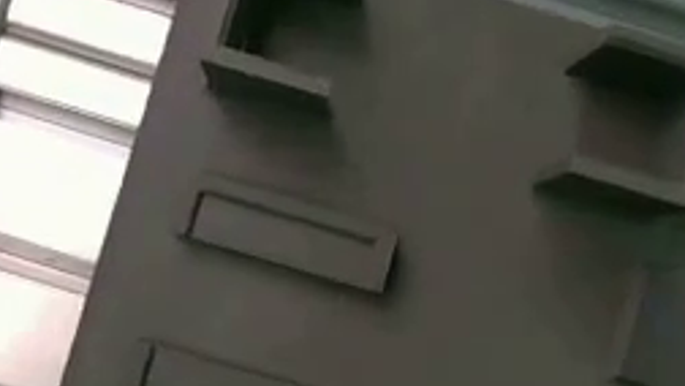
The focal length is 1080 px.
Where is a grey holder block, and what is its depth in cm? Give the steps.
Position in the image: (656, 99)
Edge pixels: (621, 194), (662, 42)
Apparent size = sqrt((662 - 621)^2 + (194 - 42)^2) = 157 px
Actual size ≈ 3.8 cm
Distance from the camera = focal length * actual size / apparent size = 1080 * 3.8 / 157 = 26.1 cm
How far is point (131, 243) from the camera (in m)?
0.291
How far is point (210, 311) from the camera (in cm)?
29.1
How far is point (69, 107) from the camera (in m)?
0.299
